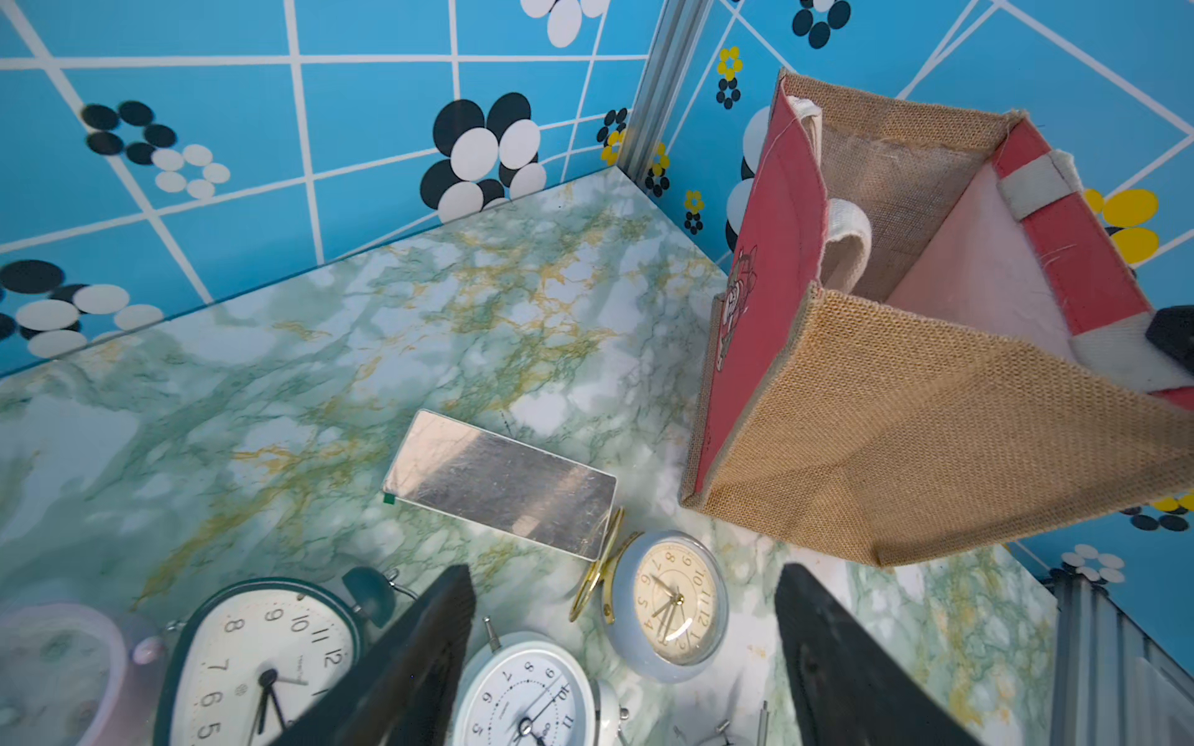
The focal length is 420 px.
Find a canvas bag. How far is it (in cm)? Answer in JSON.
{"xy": [922, 431], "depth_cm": 22.4}
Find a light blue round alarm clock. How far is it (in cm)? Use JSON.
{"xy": [665, 604], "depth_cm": 28.1}
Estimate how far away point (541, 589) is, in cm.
30.2
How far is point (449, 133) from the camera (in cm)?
40.8
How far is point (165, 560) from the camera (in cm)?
24.8
